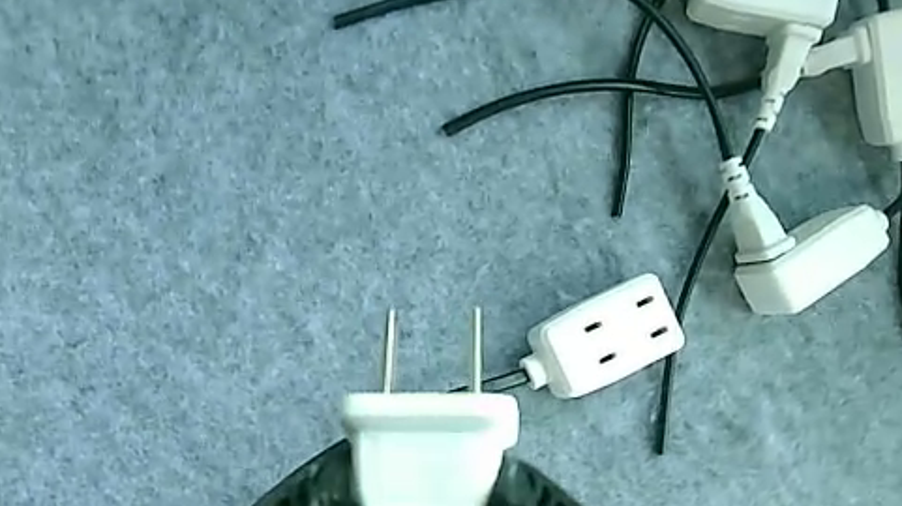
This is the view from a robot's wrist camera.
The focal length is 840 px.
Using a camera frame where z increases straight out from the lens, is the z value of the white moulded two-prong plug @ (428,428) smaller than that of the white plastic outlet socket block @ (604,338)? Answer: Yes.
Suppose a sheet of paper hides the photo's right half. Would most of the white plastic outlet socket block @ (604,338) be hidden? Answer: Yes.
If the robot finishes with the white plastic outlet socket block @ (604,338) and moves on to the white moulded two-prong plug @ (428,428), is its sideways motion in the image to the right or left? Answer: Left.
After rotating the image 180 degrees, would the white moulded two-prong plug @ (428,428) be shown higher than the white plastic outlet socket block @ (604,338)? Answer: Yes.
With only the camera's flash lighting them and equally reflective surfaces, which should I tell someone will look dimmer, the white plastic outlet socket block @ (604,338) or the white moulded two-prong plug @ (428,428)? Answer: The white plastic outlet socket block.
